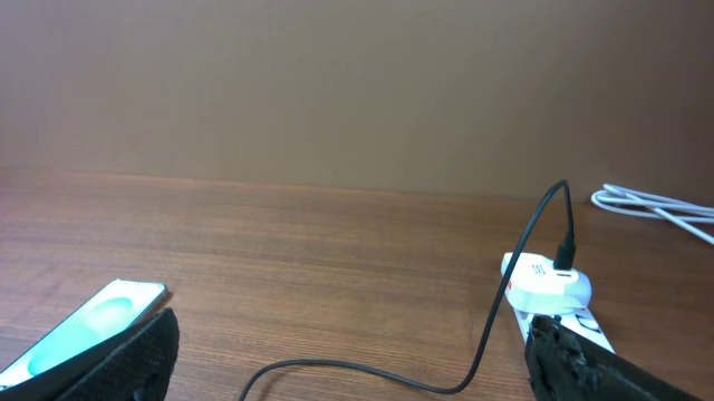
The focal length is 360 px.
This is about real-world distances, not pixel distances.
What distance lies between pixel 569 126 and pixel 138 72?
713 millimetres

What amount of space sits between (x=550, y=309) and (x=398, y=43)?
0.41 m

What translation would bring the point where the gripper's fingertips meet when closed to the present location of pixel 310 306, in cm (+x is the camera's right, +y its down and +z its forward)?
(-4.4, 7.6, 27.8)

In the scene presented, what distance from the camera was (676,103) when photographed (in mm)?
530

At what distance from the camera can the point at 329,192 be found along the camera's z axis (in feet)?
2.08

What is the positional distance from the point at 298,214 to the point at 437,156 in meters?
0.25

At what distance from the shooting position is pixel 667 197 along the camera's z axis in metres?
0.59

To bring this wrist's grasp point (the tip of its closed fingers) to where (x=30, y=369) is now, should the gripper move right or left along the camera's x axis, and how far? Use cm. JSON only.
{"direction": "left", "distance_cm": 26.2}

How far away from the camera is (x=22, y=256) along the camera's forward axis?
44.9 cm

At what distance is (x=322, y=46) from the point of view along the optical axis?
556 mm

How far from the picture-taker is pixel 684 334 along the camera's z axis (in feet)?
1.13

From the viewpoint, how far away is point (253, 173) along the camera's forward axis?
2.185ft

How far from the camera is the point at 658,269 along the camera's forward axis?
0.44 m

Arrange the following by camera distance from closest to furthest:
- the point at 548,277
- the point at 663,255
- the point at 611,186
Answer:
1. the point at 548,277
2. the point at 663,255
3. the point at 611,186

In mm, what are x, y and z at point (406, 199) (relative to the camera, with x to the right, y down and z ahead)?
(89, 1, 609)

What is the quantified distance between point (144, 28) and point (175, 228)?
0.33 meters

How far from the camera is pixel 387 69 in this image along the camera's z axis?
0.56 metres

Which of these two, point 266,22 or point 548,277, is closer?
point 548,277

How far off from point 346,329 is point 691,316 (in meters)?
0.35

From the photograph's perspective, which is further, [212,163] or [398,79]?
[212,163]

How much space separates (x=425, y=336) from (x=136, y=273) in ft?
1.10

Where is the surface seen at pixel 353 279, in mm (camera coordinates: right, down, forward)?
(0, 91, 416)

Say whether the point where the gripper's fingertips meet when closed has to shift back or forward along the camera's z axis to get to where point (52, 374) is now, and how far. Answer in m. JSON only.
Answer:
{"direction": "back", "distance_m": 0.033}

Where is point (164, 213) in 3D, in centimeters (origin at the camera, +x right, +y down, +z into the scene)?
(-29.3, 2.1, 55.8)

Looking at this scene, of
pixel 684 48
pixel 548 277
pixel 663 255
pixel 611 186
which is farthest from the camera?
pixel 611 186

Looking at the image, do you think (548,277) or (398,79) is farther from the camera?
(398,79)

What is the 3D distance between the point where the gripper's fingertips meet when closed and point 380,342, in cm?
25.8
